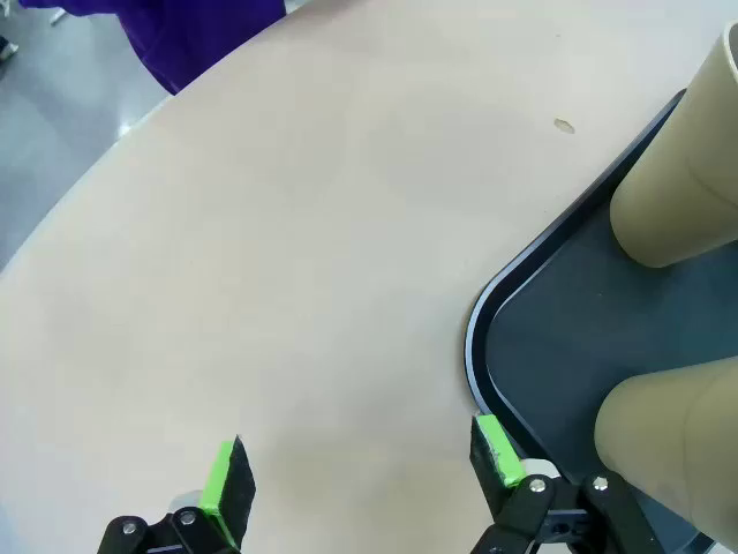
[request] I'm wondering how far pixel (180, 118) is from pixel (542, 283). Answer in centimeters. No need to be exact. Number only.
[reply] 30
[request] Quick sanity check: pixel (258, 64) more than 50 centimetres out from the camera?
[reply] nope
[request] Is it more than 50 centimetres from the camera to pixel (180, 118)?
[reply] nope
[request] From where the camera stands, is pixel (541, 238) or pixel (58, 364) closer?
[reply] pixel (541, 238)
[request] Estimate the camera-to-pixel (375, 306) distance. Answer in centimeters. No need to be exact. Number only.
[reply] 25
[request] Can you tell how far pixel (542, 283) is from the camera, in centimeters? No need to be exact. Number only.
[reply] 24
